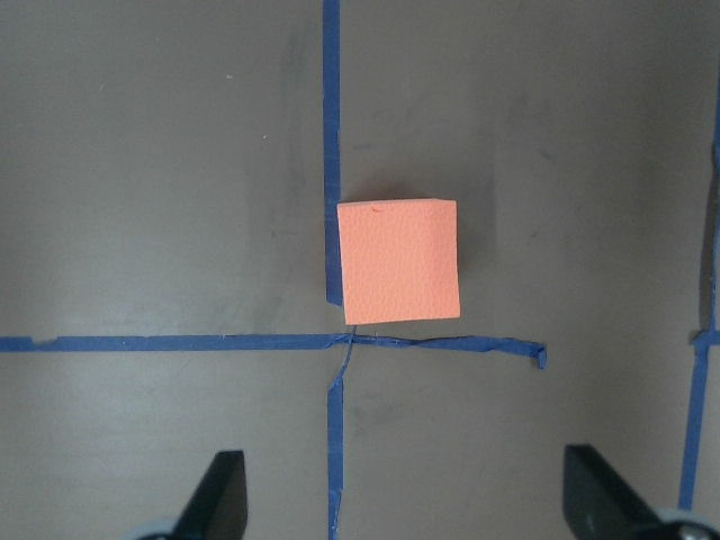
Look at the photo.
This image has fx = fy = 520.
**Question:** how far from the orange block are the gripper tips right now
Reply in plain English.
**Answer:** Distance from the fingertips to the orange block: 12.3 centimetres.

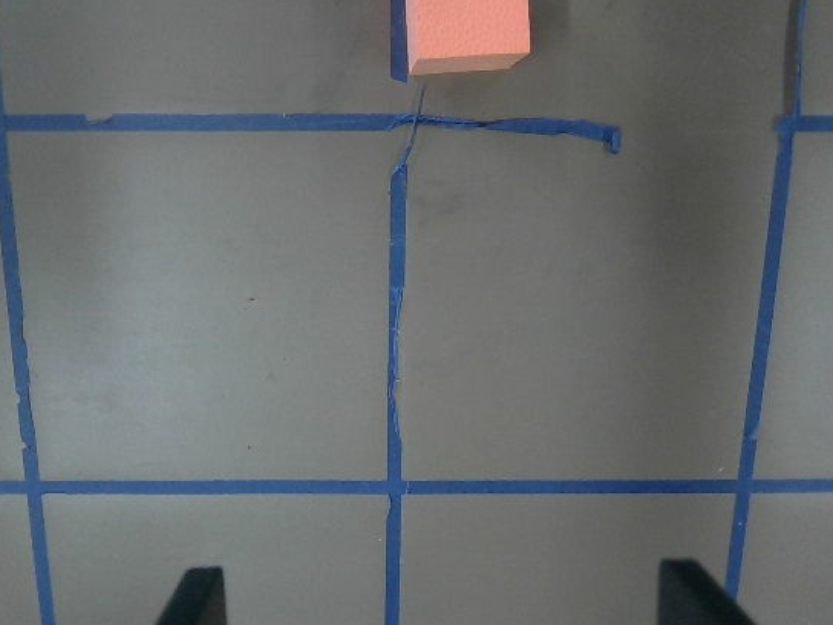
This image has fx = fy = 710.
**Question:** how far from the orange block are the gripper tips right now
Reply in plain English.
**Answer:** Distance from the fingertips to the orange block: 29.4 centimetres.

